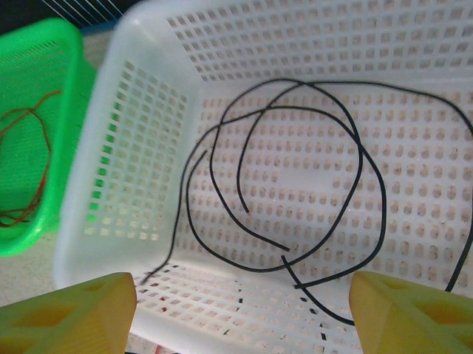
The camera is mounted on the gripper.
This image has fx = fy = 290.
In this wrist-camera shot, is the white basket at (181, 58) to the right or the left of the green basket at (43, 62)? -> right
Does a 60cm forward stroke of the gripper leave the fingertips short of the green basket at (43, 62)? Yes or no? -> no
